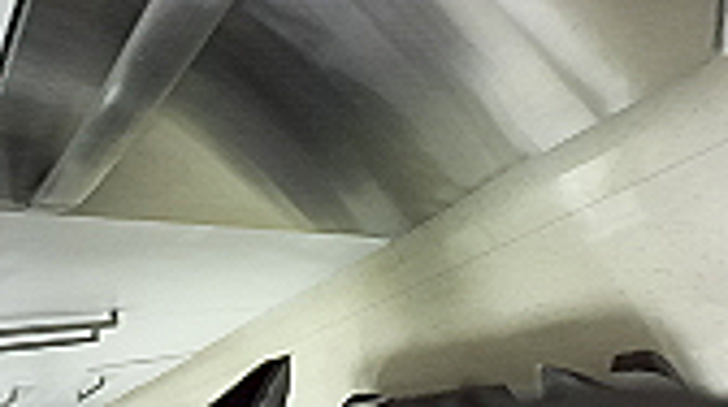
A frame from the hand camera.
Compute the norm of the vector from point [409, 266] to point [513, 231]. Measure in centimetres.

27.0

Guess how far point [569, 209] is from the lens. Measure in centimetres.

76.2

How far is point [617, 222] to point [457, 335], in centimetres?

39.4

